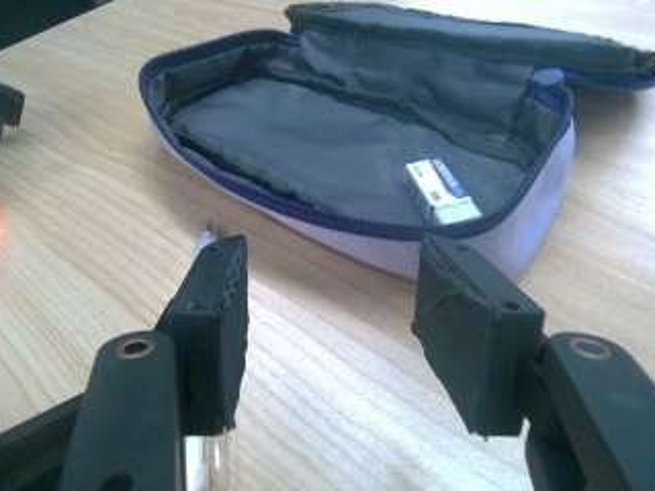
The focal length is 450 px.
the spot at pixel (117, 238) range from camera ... 217 mm
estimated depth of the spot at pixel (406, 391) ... 155 mm
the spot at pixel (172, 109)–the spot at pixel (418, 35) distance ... 147 mm
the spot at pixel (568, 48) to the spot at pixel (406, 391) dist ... 168 mm
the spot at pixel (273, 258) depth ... 200 mm
